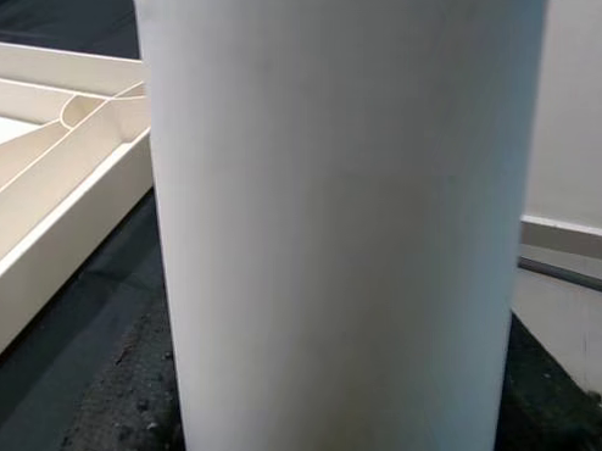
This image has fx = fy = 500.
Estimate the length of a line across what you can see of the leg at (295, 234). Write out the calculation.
Physical span ≈ 4.3 cm
Opposite edges: (160, 234), (518, 234)
Span in pixels = 518 - 160 = 358 px
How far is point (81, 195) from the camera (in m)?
0.241
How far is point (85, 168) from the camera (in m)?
0.272
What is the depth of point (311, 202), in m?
0.052
